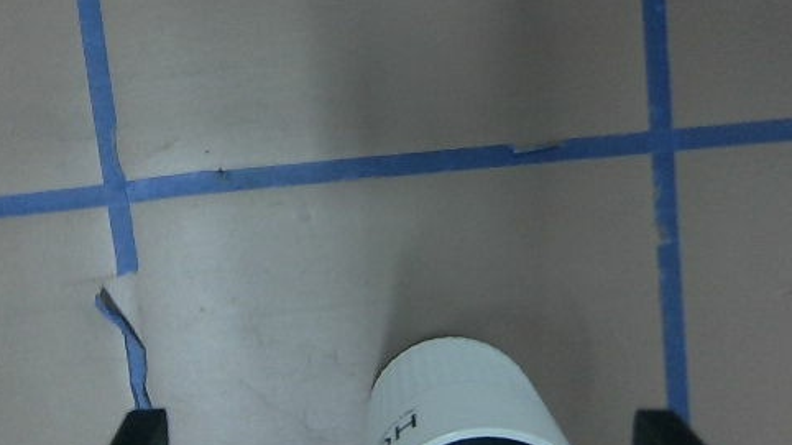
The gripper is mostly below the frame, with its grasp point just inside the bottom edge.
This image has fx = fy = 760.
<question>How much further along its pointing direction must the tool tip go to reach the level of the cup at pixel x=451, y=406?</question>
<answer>3.7 inches or so.</answer>
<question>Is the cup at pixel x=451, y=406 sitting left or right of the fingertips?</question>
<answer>For the cup at pixel x=451, y=406, it's right.</answer>
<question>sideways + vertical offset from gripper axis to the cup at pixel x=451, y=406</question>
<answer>Go 1.0 inches to the right and 1.5 inches down.</answer>
